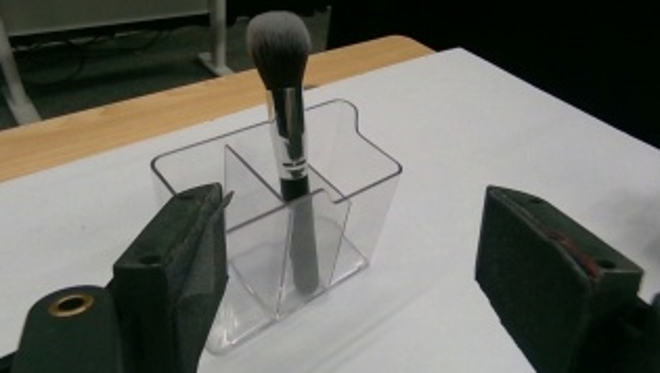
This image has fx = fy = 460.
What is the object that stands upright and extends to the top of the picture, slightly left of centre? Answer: It is a makeup brush with dark bristles.
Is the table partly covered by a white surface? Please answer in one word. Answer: Yes
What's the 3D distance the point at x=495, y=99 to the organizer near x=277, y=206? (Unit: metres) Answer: Roughly 0.403 meters.
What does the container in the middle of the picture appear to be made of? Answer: The container appears to be made of clear plastic.
